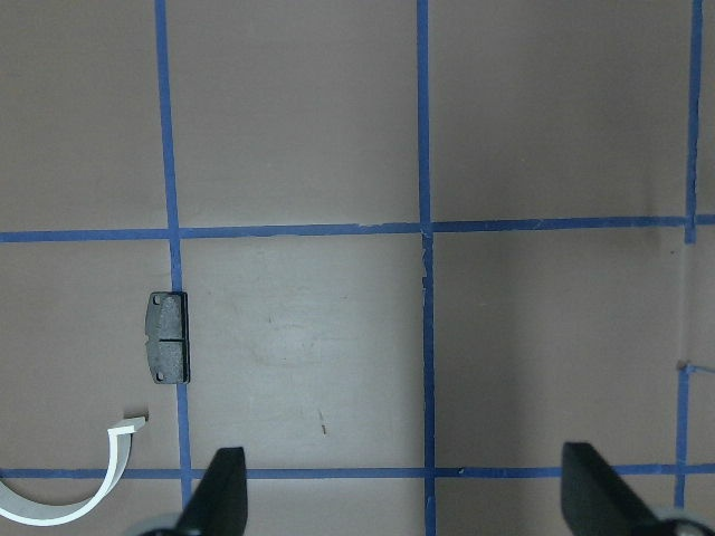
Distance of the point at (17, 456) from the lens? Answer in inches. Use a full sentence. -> The distance between the lens and the point at (17, 456) is 20in.
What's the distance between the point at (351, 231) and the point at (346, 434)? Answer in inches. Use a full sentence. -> The point at (346, 434) lies at a distance from the point at (351, 231) of about 8in.
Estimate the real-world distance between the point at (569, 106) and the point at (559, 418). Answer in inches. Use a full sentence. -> In the real scene, the point at (569, 106) and the point at (559, 418) are separated by 12in, point to point.
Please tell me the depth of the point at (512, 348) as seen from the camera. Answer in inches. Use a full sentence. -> The distance from the camera to the point at (512, 348) comes out to 19in.
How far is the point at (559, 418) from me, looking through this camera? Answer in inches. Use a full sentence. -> The point at (559, 418) lies at roughly 20in from the camera.
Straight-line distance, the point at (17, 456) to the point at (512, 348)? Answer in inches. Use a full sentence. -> The point at (17, 456) and the point at (512, 348) are 20in apart.
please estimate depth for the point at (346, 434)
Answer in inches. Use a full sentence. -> Looking through the camera, the point at (346, 434) is about 20in away.
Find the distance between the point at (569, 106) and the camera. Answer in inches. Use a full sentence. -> The distance between the lens and the point at (569, 106) is 19in.
